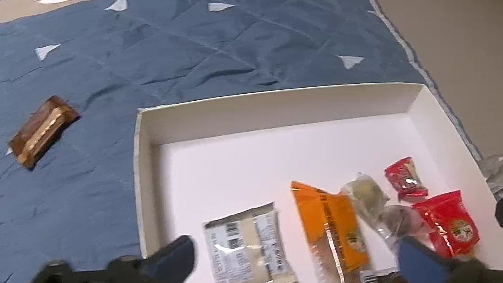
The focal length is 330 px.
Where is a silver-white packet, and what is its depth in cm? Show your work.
Pixel: (247, 251)
Opposite edges: (210, 264), (282, 244)
Size in the image = sqrt((282 - 210)^2 + (264 - 244)^2) = 75 px
Real size ≈ 6.3 cm
Depth = focal length * real size / size in the image = 330 * 6.3 / 75 = 27.7 cm
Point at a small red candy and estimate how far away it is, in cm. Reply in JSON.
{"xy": [406, 179], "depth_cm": 32.3}
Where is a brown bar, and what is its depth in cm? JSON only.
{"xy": [42, 131], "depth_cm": 28.1}
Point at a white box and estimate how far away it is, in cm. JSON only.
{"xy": [280, 112], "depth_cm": 33.5}
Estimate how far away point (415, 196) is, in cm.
32.1
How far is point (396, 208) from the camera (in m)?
0.305
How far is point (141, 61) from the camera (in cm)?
36.4
